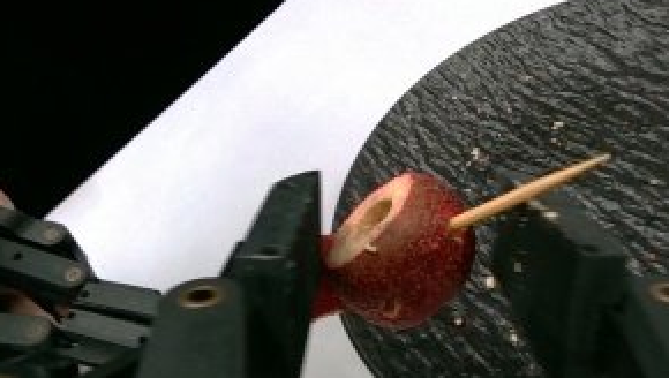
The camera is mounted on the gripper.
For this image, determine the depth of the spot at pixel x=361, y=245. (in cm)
9.4cm

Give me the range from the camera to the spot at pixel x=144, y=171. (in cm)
46.3cm

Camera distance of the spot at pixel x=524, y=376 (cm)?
15.0cm

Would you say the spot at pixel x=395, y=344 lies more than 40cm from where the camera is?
no

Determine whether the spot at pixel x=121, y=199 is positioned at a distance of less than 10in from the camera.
no

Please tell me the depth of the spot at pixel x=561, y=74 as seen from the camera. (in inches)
8.8in

